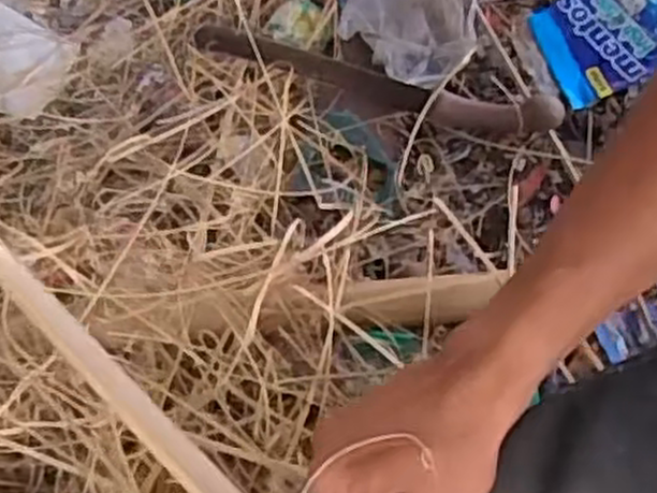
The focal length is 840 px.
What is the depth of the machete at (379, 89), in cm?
87.5
